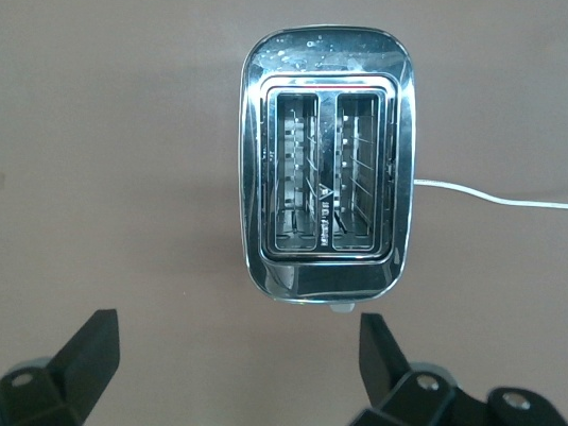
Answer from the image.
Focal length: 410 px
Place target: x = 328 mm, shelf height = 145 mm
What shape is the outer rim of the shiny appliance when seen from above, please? It is a rectangle with rounded corners.
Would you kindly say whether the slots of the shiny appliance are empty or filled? The slots are empty.
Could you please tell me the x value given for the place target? 328 mm
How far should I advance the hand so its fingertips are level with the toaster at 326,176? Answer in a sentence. In the gripper's forward direction, the gap from the tips to the toaster at 326,176 measures 0.205 m.
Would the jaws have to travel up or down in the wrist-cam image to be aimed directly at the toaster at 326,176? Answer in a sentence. For the fingers to point right at the toaster at 326,176, the wrist-cam view says move up.
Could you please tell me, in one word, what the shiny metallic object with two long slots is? Toaster
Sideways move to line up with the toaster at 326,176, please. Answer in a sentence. The TCP must translate sideways to align with the toaster at 326,176, by 0.062 m right.
